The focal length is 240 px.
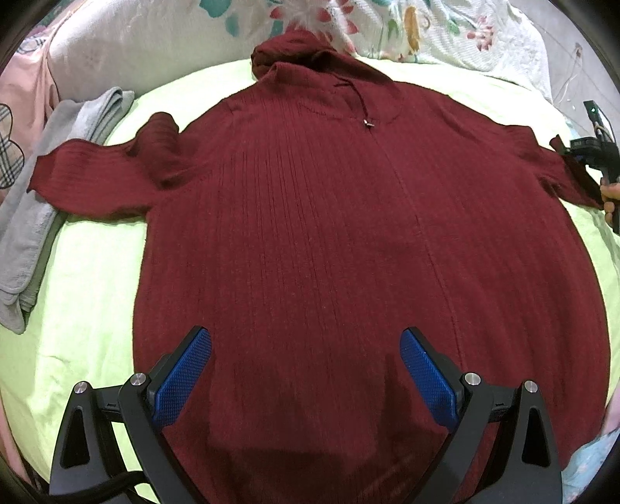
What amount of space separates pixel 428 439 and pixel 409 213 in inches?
6.73

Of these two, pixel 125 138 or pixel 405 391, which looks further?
pixel 125 138

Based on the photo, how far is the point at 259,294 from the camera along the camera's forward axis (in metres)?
0.16

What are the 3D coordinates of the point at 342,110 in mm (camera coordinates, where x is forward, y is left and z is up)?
(265, -48, 196)

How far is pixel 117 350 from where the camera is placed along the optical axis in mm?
142

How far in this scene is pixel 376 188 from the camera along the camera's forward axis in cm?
20.0

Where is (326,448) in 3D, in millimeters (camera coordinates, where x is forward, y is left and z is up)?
(110, -12, -108)

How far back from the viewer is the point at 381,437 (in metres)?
0.11

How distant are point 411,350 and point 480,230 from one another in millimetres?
150

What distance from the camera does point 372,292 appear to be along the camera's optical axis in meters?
0.15

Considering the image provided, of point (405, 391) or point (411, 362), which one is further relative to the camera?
point (405, 391)

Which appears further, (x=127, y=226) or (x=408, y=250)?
(x=127, y=226)

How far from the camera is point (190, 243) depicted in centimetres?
17.9

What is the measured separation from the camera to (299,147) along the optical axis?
0.23m

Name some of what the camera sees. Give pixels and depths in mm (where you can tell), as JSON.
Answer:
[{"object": "pink cloth", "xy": [23, 101]}, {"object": "dark red ribbed hooded sweater", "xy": [329, 217], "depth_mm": 185}, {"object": "light green sheet", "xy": [89, 295]}, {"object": "folded grey garment", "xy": [24, 249]}]

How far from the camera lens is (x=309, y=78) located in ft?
0.87

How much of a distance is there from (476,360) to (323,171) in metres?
0.20

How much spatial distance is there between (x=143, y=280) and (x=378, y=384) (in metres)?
0.19
